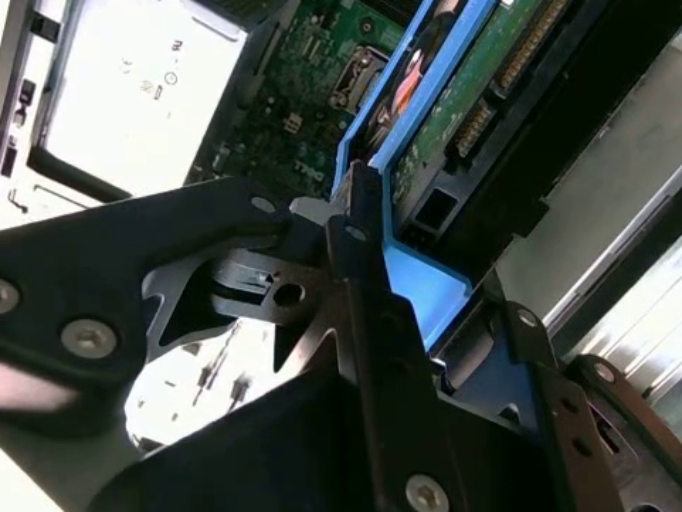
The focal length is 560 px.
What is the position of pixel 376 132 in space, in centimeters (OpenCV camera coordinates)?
(1.3, -4.5, 20.4)

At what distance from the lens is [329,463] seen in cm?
7.0

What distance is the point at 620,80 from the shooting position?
0.109 metres

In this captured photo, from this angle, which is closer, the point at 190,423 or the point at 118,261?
the point at 118,261

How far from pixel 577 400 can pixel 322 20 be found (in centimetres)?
36.8

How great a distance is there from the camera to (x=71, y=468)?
0.211ft

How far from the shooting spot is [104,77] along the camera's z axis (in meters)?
0.295

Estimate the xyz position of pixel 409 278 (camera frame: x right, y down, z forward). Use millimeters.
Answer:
(16, 5, 130)

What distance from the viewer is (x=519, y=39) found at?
11.2cm

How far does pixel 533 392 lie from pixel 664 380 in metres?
0.588

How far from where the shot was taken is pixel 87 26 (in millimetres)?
282

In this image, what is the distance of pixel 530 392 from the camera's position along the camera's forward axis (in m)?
0.095

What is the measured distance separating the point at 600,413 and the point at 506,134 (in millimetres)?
60

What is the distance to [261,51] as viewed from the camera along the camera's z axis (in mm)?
418

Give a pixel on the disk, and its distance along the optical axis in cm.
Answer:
[487,95], 11.8 cm

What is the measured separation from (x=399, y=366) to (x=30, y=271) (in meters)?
0.051

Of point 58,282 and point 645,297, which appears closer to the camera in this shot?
point 58,282
